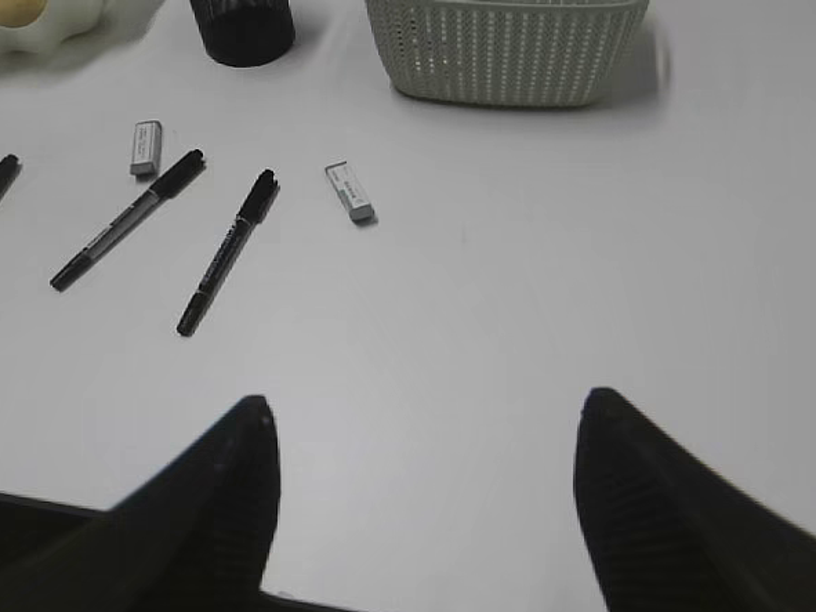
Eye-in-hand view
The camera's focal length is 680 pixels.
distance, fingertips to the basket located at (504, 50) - 0.411 metres
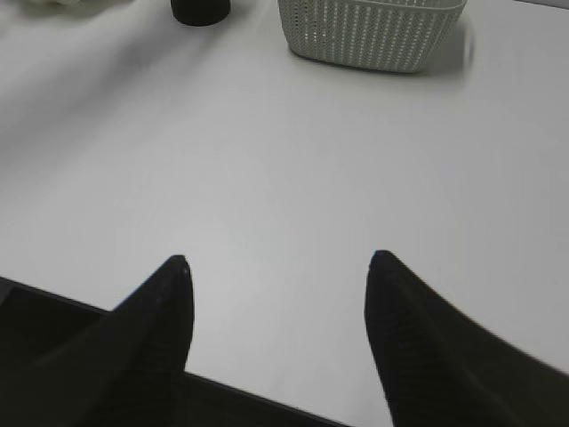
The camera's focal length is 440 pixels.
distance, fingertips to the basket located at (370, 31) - 0.408 metres
